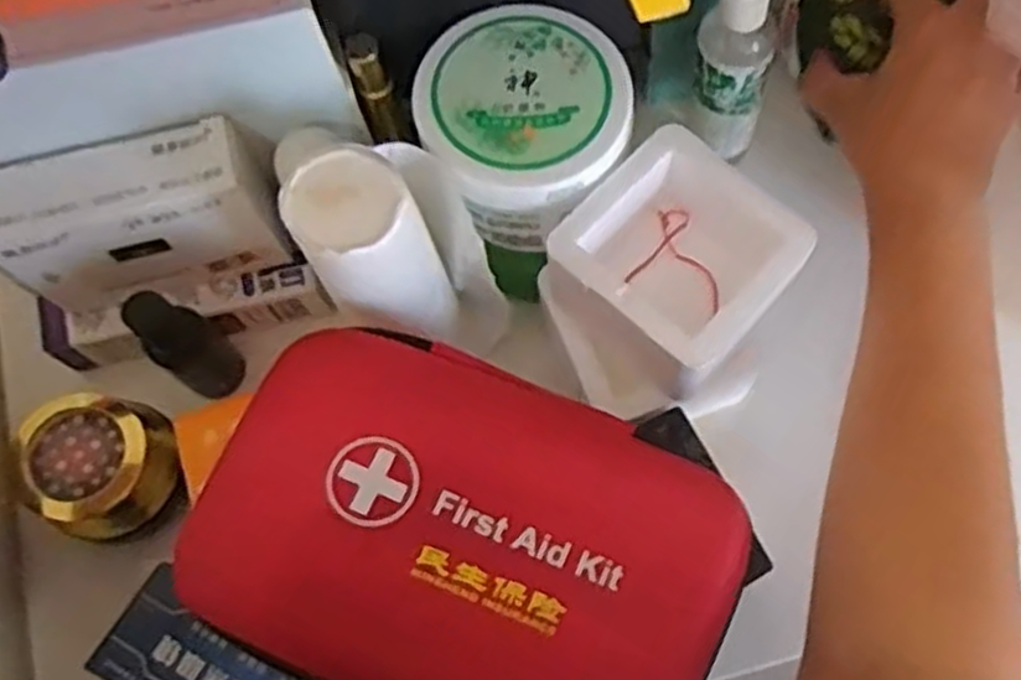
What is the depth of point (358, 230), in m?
0.369
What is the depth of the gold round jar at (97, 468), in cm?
41.0
